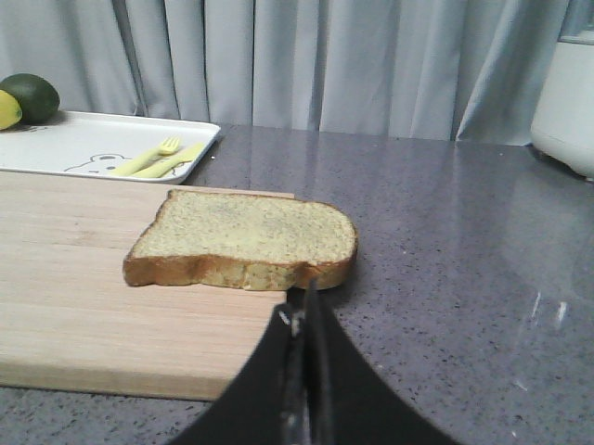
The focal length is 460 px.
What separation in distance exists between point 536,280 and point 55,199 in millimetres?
381

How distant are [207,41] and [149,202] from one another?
40.4cm

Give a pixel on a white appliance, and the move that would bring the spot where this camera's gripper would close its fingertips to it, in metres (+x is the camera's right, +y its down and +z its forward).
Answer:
(568,103), offset (0.333, -0.165, 0.449)

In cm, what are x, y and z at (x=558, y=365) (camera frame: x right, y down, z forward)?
(14.5, 8.5, 25.3)

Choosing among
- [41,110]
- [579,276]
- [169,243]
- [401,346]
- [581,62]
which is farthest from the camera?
[41,110]

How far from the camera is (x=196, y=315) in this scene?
0.815 ft

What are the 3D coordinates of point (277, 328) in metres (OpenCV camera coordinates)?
(-0.004, 0.025, 0.097)

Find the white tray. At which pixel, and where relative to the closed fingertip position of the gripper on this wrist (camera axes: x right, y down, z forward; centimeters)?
[84,143], offset (-26.4, -11.7, 45.8)

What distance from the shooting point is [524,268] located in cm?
35.7

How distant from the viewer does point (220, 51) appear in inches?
27.51

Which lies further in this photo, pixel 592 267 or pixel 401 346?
pixel 592 267

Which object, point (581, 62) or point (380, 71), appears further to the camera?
point (380, 71)

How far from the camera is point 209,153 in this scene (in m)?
0.59

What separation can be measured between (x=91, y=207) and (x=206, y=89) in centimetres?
41.6

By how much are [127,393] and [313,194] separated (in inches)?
11.81

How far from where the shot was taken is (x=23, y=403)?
0.21 metres

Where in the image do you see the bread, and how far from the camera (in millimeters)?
(246, 236), 301 millimeters

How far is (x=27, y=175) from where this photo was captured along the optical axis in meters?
0.42

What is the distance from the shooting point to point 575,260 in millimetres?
378

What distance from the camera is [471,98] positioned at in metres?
0.71

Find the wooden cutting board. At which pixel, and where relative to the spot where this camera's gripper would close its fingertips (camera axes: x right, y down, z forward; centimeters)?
(65, 279), offset (-13.8, 0.8, 15.5)
